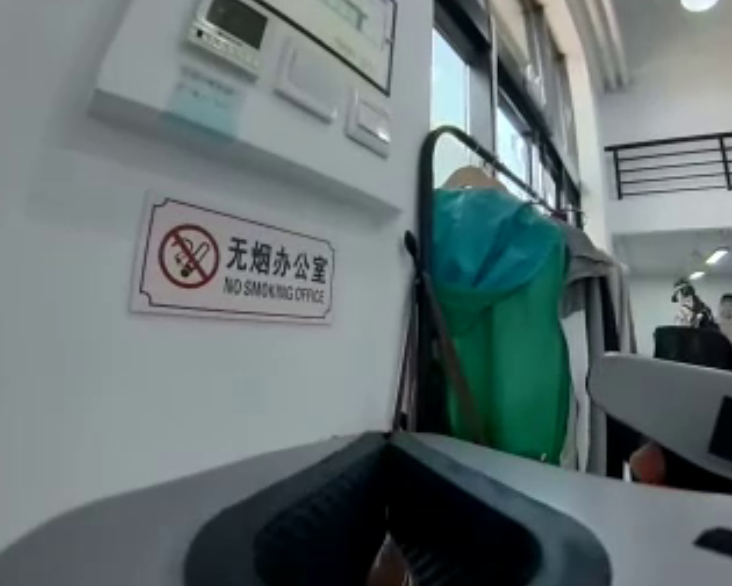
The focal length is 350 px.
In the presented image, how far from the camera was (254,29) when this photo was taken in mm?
306

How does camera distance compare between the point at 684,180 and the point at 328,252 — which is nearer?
the point at 328,252

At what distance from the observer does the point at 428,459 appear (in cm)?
9.1

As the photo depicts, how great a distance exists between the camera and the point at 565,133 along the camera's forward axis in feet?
10.83

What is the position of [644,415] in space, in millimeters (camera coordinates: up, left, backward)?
(-47, -101, -105)

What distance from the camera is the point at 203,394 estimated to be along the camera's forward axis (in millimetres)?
346

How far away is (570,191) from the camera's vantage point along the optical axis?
3.13 meters

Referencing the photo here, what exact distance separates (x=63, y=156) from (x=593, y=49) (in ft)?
18.47

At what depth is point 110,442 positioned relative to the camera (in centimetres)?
27.4

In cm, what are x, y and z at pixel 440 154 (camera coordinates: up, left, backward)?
(27.2, -14.6, -64.8)

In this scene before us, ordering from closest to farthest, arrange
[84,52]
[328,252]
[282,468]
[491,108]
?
[282,468]
[84,52]
[328,252]
[491,108]

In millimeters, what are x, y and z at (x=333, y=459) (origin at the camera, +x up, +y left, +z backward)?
(-47, 9, -94)

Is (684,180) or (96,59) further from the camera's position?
(684,180)

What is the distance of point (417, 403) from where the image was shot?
1.753 ft

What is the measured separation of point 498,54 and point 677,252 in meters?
4.87

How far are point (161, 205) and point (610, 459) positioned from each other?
0.81 m

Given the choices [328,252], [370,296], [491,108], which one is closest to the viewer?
[328,252]

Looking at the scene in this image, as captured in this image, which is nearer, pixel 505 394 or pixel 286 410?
pixel 286 410

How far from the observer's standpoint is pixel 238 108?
0.31 m

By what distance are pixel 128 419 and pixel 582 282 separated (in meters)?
0.69

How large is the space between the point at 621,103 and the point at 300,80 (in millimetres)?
5727

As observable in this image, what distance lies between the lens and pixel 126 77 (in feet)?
0.77

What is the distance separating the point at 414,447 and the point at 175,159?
35.2cm
